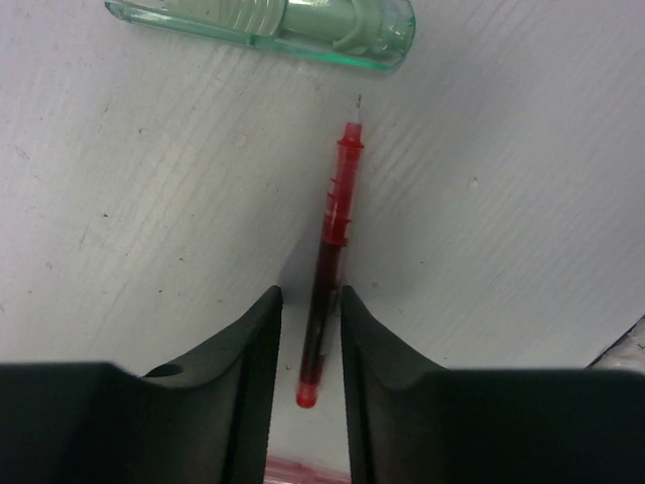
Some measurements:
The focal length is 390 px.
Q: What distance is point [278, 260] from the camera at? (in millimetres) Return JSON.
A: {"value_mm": 148}
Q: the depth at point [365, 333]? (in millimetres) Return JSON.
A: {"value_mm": 102}
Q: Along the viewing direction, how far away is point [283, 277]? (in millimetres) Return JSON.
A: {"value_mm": 150}
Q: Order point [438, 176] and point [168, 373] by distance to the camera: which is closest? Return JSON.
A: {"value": "point [168, 373]"}
